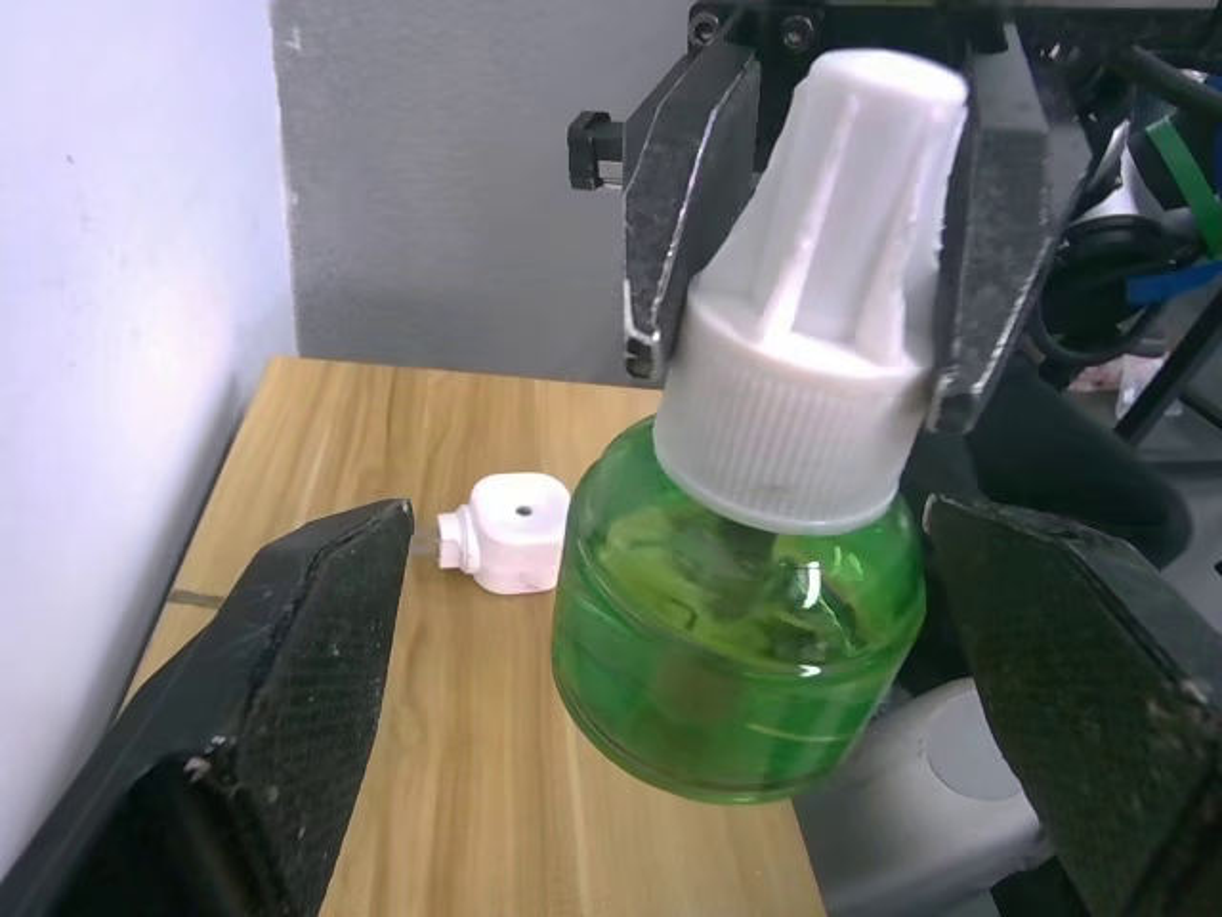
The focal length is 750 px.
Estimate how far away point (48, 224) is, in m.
0.278
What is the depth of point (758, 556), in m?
0.087
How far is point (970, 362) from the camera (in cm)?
7.5
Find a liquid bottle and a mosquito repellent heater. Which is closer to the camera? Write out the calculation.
Liquid bottle: at (736, 629), depth: about 8.8 cm
Mosquito repellent heater: at (512, 535), depth: about 39.5 cm
Comparison: 8.8 < 39.5
Closer to the camera: liquid bottle
